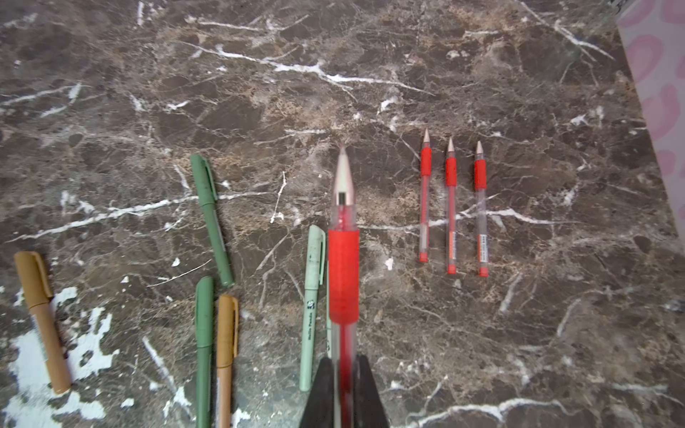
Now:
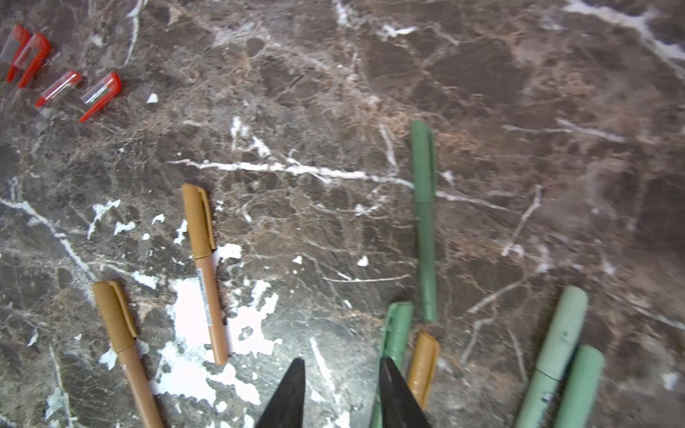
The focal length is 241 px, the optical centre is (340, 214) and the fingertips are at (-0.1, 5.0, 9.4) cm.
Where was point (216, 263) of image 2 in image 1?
[55, 308]
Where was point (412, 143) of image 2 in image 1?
[193, 169]
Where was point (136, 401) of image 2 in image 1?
out of view
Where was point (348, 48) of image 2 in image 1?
[144, 124]
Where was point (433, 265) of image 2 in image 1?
[222, 245]
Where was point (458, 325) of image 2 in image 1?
[252, 282]
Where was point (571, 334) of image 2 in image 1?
[313, 255]
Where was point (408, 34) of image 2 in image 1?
[184, 106]
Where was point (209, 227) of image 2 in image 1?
[43, 280]
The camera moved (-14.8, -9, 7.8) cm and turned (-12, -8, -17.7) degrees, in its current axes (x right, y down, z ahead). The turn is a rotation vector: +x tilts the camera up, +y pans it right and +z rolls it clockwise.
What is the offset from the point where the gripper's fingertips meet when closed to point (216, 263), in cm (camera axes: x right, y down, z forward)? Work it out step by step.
Match in image 1: (55, 308)
Lens distortion: small
Corrected for the turn = (55, 308) rotated by (12, 8, 17.7) degrees = (124, 175)
Disparity in x = 124 − 216 = -92 px
Pixels from centre = 124 − 340 = -216 px
Depth = (focal length × move right − pixels from centre × move ahead) ÷ disparity = (241 × (-14.8) − (-216) × 7.8) ÷ (-92) = (-3566.8 − (-1684.8)) ÷ (-92) = -1882 ÷ (-92) = 20.5 cm
Right of the camera ≈ -10.5 cm
Down from the camera ≈ 4.0 cm
Offset = (right, down, depth) − fingertips = (-10.5, 4.0, 20.5) − (-0.1, 5.0, 9.4) = (-10.4, -1.0, 11.1) cm
Between the fingers? no
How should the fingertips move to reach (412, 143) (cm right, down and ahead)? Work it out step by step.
Match in image 1: (193, 169)
Lens distortion: small
Corrected for the turn = (193, 169) rotated by (12, 8, 17.7) degrees = (254, 80)
Disparity in x = 254 − 412 = -158 px
Pixels from centre = 254 − 340 = -86 px
Depth = (focal length × move right − pixels from centre × move ahead) ÷ disparity = (241 × (-14.8) − (-86) × 7.8) ÷ (-158) = (-3566.8 − (-670.8)) ÷ (-158) = -2896 ÷ (-158) = 18.3 cm
Right of the camera ≈ 5.5 cm
Down from the camera ≈ -5.1 cm
Offset = (right, down, depth) − fingertips = (5.5, -5.1, 18.3) − (-0.1, 5.0, 9.4) = (5.6, -10.1, 8.9) cm
Between the fingers? no
